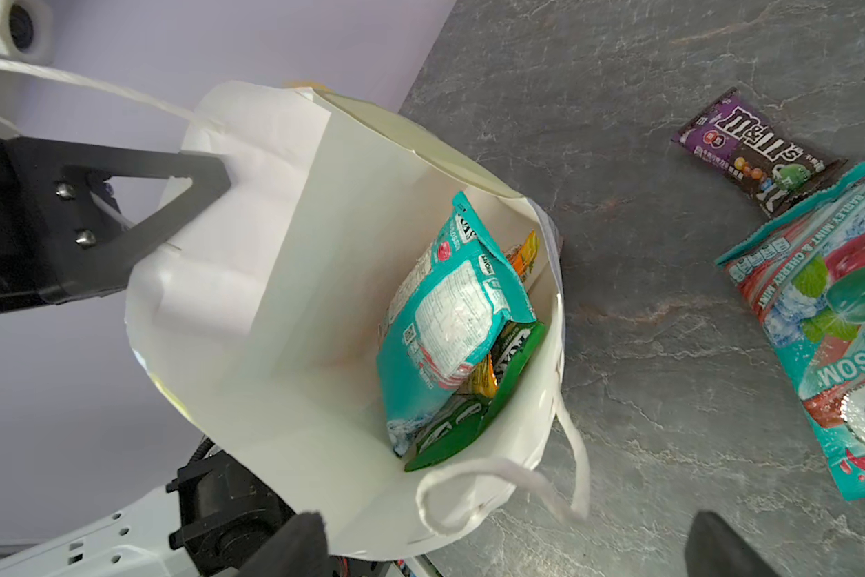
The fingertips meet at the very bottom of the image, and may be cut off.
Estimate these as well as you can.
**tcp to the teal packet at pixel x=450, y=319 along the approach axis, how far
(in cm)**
18.7 cm

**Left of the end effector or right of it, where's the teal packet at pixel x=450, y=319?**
left

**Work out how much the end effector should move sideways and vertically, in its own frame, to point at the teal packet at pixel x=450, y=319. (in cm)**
left: 3.3 cm, down: 6.4 cm

